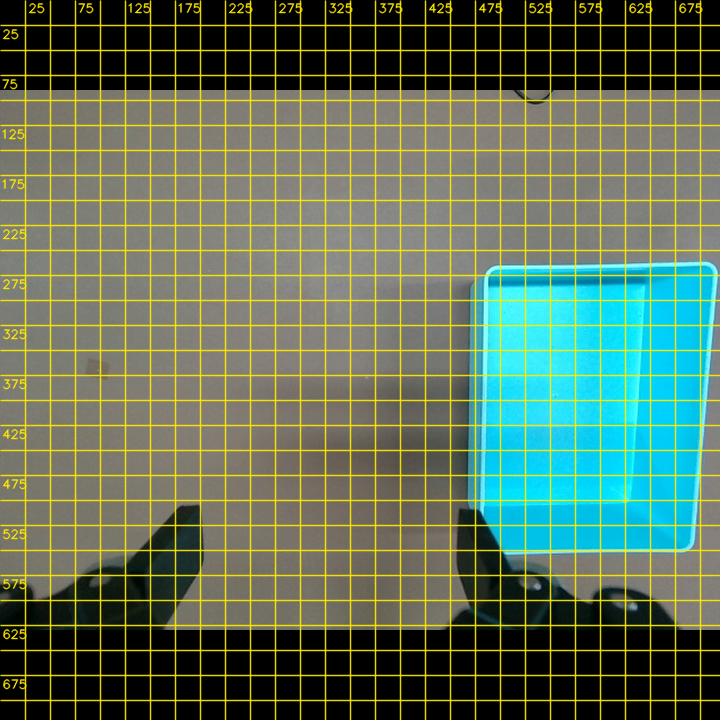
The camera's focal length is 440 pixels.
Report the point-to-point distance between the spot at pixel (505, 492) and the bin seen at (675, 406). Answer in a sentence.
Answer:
The Euclidean distance from the spot at pixel (505, 492) to the bin seen at (675, 406) measures 0.227m.
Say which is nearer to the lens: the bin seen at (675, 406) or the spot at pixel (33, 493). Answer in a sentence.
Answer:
Of the bin seen at (675, 406) and the spot at pixel (33, 493), the camera is closer to the bin seen at (675, 406).
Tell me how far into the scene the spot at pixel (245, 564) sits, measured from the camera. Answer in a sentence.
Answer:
From the viewpoint of this photo, the spot at pixel (245, 564) is 0.604m away.
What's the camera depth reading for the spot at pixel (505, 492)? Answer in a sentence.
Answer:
The distance from the camera to the spot at pixel (505, 492) is 0.584m.
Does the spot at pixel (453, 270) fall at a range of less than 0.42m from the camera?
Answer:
No.
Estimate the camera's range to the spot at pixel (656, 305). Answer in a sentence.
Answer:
The range from the camera to the spot at pixel (656, 305) is 0.528m.
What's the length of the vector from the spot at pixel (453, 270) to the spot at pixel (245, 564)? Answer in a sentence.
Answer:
The distance separating the spot at pixel (453, 270) and the spot at pixel (245, 564) is roughly 0.489m.
